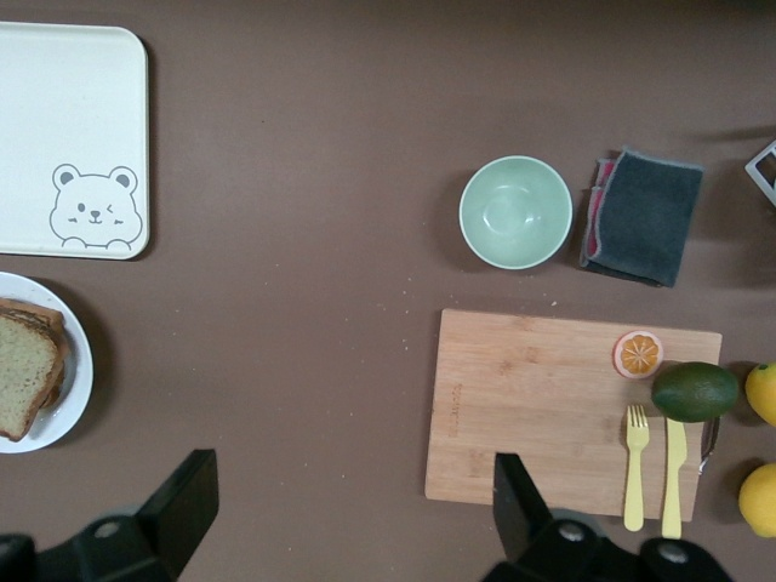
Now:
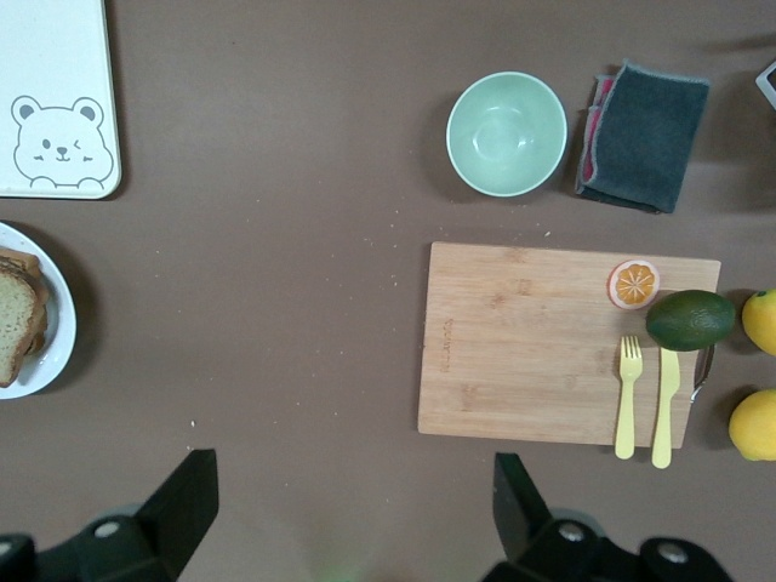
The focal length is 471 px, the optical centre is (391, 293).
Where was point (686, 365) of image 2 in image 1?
[693, 436]
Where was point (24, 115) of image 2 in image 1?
[64, 181]
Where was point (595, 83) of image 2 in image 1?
[597, 165]
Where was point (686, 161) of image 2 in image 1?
[685, 239]
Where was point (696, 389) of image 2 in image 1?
[703, 461]
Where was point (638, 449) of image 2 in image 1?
[647, 521]
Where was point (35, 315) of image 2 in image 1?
[54, 370]
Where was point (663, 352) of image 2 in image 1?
[669, 422]
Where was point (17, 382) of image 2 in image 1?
[28, 436]
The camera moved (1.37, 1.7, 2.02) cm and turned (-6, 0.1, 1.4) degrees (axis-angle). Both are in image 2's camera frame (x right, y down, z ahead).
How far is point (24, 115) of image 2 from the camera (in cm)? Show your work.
In image 1: (64, 181)
Lens distortion: small
With the camera's turn undone = (64, 181) rotated by (6, -0.1, -1.4) degrees = (49, 136)
Shift in x = 49 - 24 = 25 px
Pixels from centre = 49 - 391 = -342 px
Depth = (focal length * move right - pixels from centre * move ahead) / shift = (471 * 1.37 - (-342) * 2.02) / 25 = (645.27 - (-690.84)) / 25 = 1336.11 / 25 = 53.4 cm
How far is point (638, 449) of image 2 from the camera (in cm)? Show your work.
In image 1: (647, 521)
Lens distortion: small
With the camera's turn undone = (647, 521) rotated by (6, -0.1, -1.4) degrees = (640, 457)
Shift in y = 457 - 449 = 8 px, too small to triangulate
Depth by eye: about 59.1 cm
